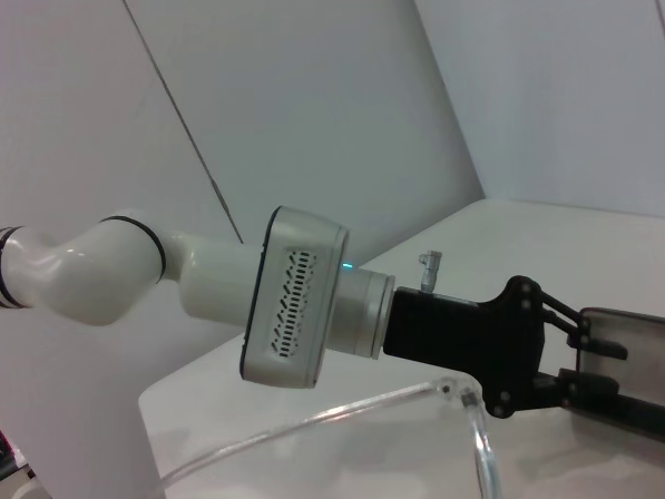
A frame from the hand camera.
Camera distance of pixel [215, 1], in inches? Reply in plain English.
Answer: Somewhere near 36.3 inches.
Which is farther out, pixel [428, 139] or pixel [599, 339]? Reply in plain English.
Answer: Pixel [428, 139].
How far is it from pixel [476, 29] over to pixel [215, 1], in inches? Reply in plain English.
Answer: Roughly 13.9 inches.
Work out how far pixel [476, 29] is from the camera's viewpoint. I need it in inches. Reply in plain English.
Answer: Roughly 35.4 inches.
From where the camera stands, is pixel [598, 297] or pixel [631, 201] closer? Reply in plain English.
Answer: Going with pixel [598, 297].
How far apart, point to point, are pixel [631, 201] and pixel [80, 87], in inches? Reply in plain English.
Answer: Approximately 27.7 inches.
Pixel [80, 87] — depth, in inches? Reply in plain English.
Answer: 34.7 inches, roughly.
